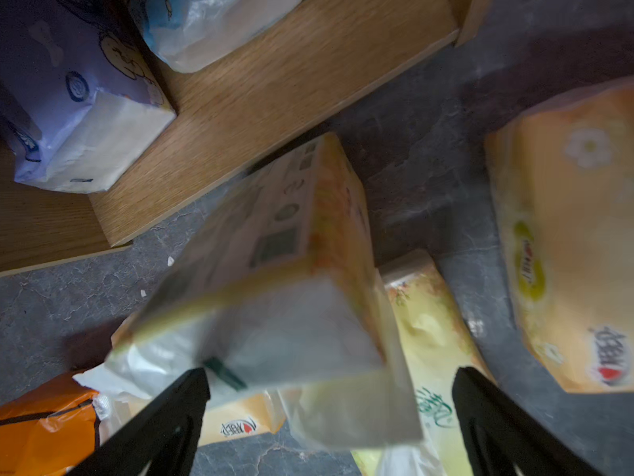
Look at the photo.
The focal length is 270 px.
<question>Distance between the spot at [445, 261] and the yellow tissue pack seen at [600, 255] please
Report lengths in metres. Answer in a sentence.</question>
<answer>Measured in 3D, the distance from the spot at [445, 261] to the yellow tissue pack seen at [600, 255] is 0.077 metres.</answer>
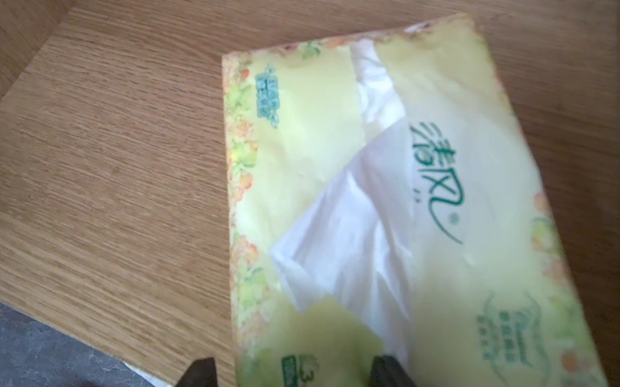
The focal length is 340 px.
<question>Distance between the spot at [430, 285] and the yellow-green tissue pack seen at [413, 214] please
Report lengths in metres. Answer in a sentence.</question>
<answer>Measured in 3D, the distance from the spot at [430, 285] to the yellow-green tissue pack seen at [413, 214] is 0.020 metres.</answer>
